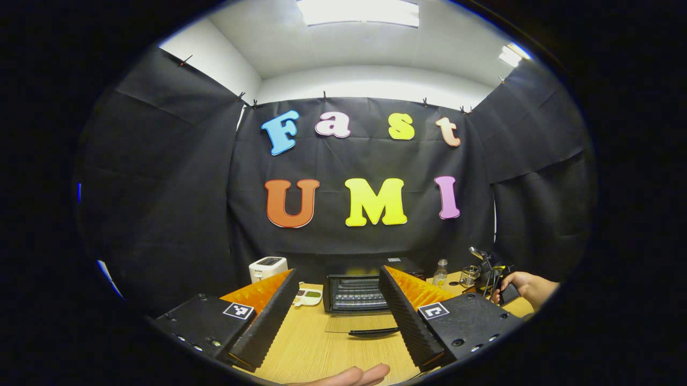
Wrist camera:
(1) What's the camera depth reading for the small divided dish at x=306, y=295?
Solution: ~23.7 in
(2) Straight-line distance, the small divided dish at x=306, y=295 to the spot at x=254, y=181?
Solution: ~29.1 in
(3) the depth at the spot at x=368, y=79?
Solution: ~57.7 in
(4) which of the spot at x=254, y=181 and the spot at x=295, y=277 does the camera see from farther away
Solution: The spot at x=254, y=181
